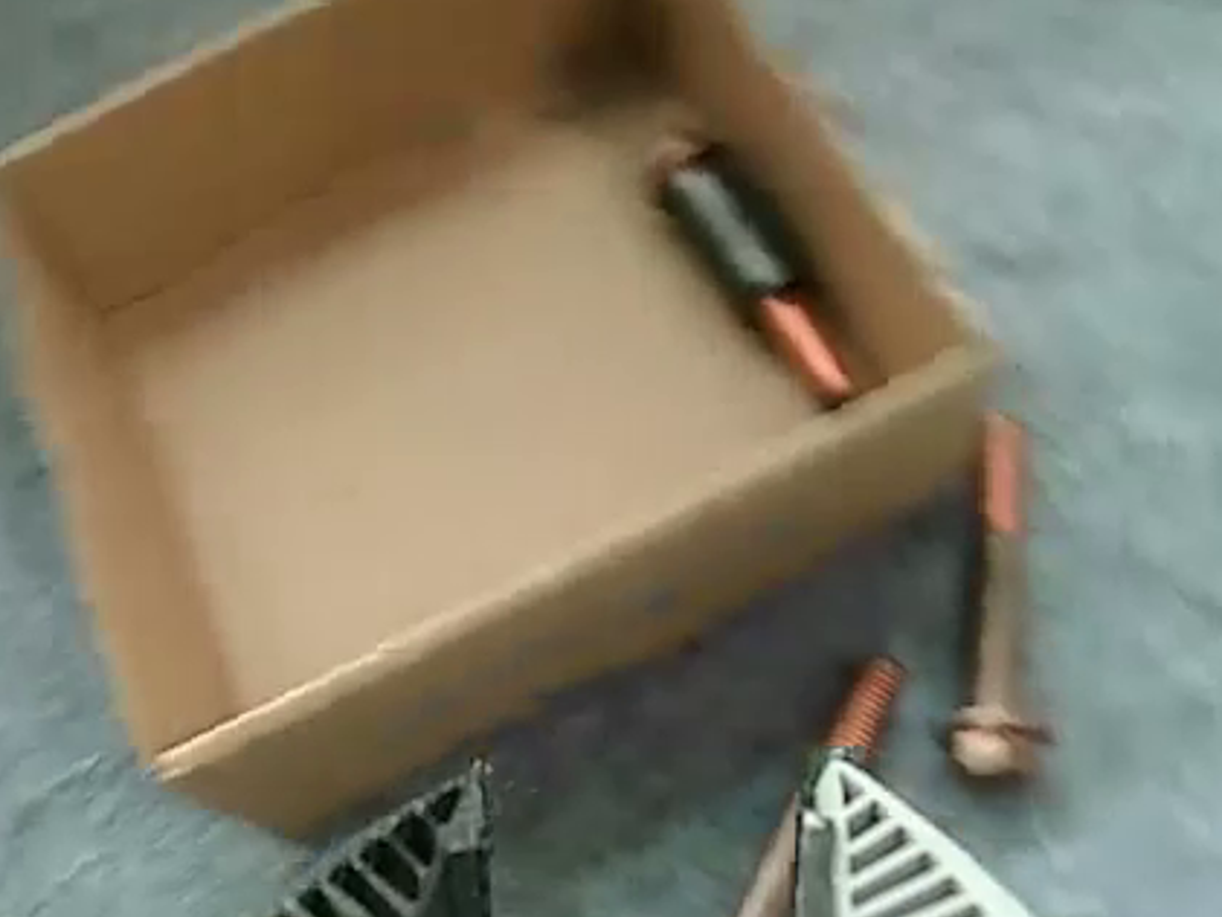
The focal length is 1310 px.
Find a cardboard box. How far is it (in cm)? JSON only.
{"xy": [419, 439], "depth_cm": 28.6}
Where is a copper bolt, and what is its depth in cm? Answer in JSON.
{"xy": [991, 738], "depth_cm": 22.6}
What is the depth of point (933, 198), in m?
0.282
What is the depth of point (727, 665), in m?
0.255
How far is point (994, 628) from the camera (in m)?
0.237
